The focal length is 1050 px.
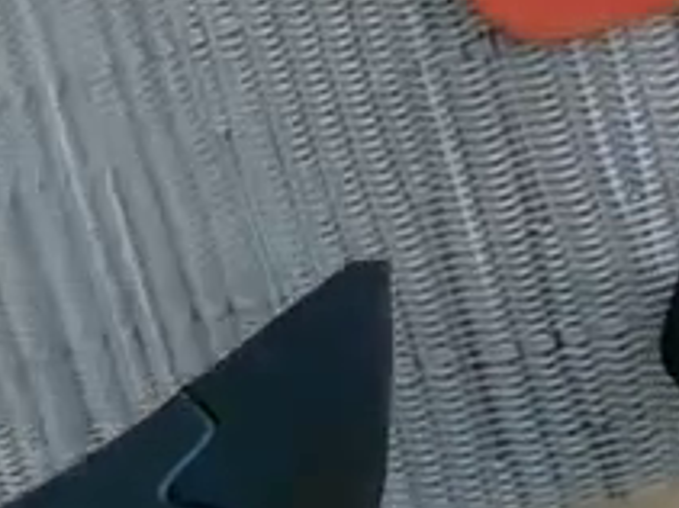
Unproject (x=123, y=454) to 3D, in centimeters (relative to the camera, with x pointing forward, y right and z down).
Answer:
(6.8, -1.3, 1.2)

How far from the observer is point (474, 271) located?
0.117 metres

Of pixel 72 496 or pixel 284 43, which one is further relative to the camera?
pixel 284 43

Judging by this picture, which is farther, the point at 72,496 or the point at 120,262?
the point at 120,262

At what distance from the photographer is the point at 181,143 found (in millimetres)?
123

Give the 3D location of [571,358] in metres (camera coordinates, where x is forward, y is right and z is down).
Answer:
(0.116, 0.026, 0.011)

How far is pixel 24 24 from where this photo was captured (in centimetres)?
12.6

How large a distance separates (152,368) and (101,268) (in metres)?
0.014

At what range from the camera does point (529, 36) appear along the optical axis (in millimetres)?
105

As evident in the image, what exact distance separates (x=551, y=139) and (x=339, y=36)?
0.026 metres

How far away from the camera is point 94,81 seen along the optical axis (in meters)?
0.125

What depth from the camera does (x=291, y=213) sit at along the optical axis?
0.399 feet

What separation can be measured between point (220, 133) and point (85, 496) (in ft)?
0.214

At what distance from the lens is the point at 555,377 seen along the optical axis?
0.117 meters

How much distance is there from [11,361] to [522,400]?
65mm

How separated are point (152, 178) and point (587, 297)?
0.172 ft

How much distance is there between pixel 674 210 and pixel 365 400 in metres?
0.043

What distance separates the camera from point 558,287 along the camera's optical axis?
4.49 inches

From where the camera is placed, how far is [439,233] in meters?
0.117

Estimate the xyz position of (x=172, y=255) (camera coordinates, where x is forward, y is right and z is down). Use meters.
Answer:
(0.127, -0.019, 0.000)
